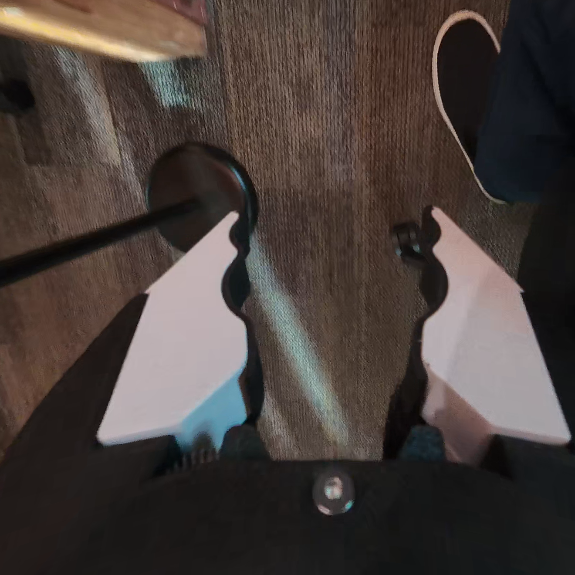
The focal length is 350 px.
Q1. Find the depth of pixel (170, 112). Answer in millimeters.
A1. about 703 mm

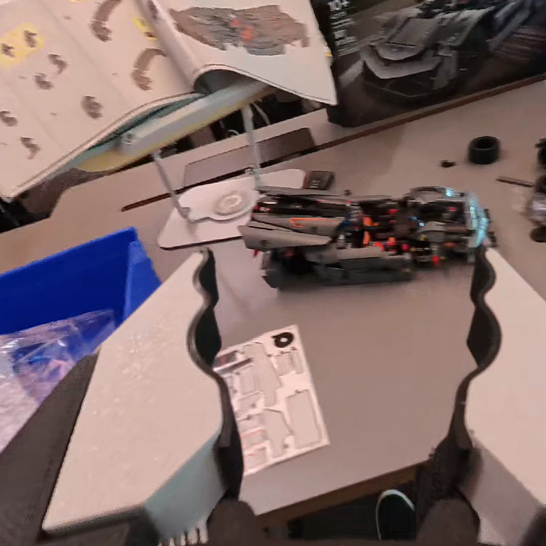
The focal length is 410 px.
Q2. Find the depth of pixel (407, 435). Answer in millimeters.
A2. about 330 mm

